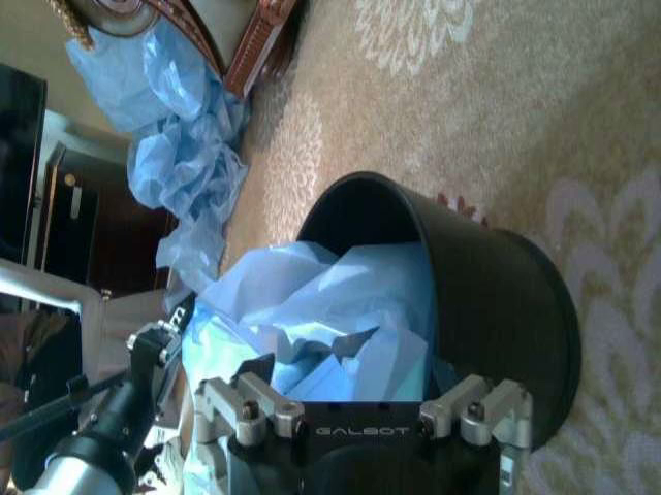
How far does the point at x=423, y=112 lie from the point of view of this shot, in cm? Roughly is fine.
It's about 59 cm away.
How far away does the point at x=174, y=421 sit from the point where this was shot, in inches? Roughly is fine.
About 61 in from the camera.
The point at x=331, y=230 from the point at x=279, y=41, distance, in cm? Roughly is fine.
Estimated: 79 cm.
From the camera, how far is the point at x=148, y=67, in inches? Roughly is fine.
43 in or so.
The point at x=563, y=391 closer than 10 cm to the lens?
no
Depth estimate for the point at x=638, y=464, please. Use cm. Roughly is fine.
32 cm or so.
